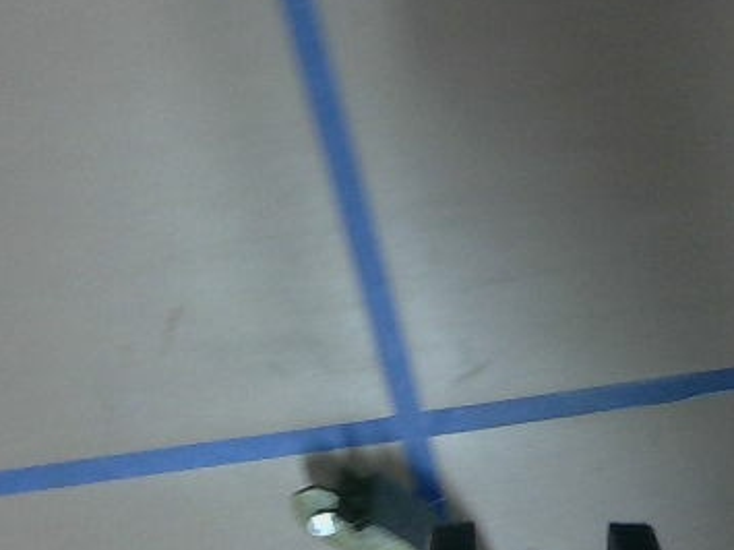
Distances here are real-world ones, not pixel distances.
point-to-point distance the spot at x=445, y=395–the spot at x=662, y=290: 8.1 centimetres
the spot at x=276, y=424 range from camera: 33.7 centimetres
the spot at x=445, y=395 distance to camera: 32.8 centimetres
